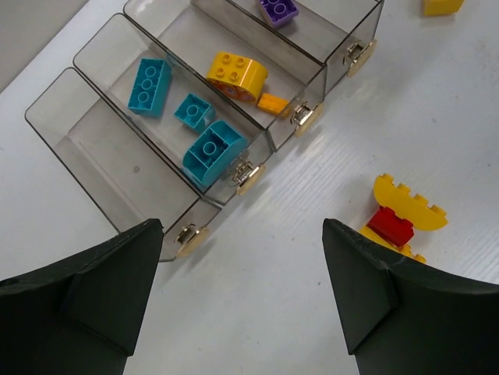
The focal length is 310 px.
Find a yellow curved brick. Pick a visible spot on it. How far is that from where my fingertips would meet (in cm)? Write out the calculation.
Where the fingertips would meet: pixel (239, 225), depth ≈ 14.9 cm
Yellow curved brick: pixel (413, 208), depth ≈ 24.1 cm
Ahead = object depth - fingertip depth = 24.1 - 14.9 = 9.2 cm
Right of the fingertips ≈ 13.4 cm
Down from the fingertips ≈ -0.3 cm
Distance = √(ahead² + right² + down²) = √(9.2² + 13.4² + (-0.3)²) = 16.3 cm
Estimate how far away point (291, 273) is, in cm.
29.9
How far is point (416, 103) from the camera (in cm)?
30.7
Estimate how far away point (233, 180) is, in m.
0.292
